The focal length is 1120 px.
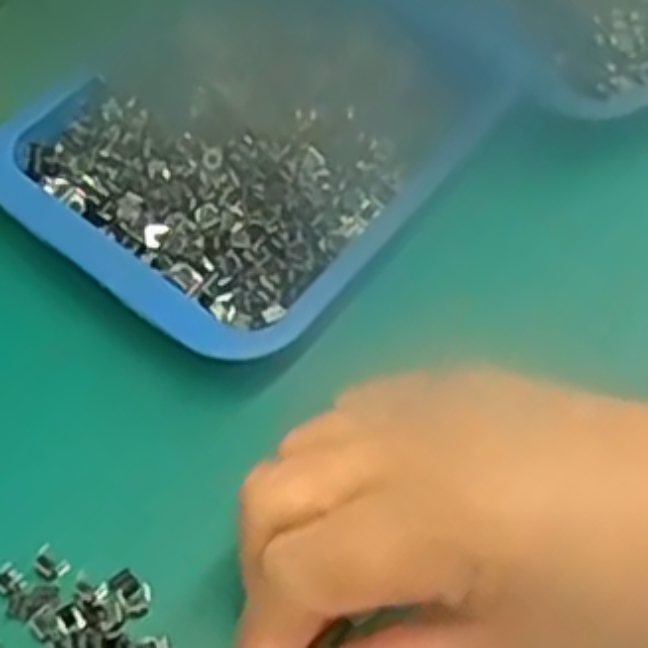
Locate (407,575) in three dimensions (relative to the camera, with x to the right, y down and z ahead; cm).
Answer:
(1.7, 5.3, 23.5)

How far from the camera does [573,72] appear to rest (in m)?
0.377

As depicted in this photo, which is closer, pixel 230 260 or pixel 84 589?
pixel 84 589

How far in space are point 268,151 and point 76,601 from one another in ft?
0.472

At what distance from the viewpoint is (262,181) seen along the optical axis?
1.116 ft

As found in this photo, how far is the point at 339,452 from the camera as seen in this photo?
25.9cm

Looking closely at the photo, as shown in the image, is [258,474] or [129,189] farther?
[129,189]

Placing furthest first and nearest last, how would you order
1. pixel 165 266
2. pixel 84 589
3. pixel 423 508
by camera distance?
pixel 165 266, pixel 84 589, pixel 423 508

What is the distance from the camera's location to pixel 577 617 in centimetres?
24.4

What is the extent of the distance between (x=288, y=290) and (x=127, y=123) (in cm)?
7.5

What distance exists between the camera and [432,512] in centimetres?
23.6

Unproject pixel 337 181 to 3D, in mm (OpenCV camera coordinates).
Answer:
(4, -44, 346)

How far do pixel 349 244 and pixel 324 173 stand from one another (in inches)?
0.95

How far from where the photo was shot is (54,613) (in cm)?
29.3

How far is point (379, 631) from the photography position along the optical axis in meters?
0.255

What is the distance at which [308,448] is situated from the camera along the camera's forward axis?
0.264 metres

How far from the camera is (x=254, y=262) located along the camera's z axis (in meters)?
0.333

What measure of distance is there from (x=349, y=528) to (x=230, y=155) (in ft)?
0.469

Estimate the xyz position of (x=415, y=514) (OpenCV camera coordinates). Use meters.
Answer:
(0.019, 0.040, 0.237)

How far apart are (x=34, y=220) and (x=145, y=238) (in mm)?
34

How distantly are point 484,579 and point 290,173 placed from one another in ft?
0.503

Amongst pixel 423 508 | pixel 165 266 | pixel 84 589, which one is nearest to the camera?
pixel 423 508

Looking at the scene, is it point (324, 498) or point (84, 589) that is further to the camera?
point (84, 589)
